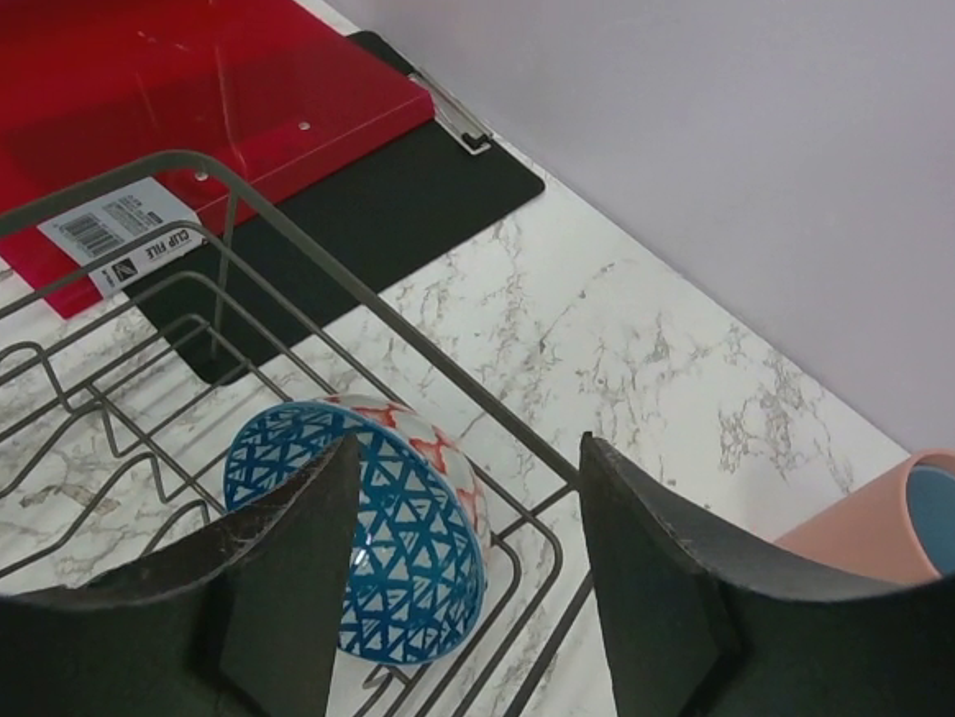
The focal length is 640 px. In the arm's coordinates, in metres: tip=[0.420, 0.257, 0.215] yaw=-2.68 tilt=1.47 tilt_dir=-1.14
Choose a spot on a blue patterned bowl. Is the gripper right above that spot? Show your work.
Blue patterned bowl: pixel (412, 602)
Where the gripper would land: (334, 634)
Offset right in the picture ≈ 0.025 m
Offset up in the picture ≈ 0.005 m
Picture right, in the arm's axes = (cos(yaw), sin(yaw)) = (cos(-2.68), sin(-2.68)) = (-0.895, -0.445)
Picture up, in the arm's axes = (-sin(yaw), cos(yaw)) = (0.445, -0.895)
Move = offset right × picture right + offset up × picture up = 0.025 × (-0.895, -0.445) + 0.005 × (0.445, -0.895) = (-0.020, -0.016) m
Goal = tip + move = (0.420, 0.257) + (-0.020, -0.016) = (0.400, 0.241) m
Distance to move = √((-0.020)² + (-0.016)²) = 0.026 m
Lined up (within 0.02 m)? 0.026 ≥ 0.02, so no
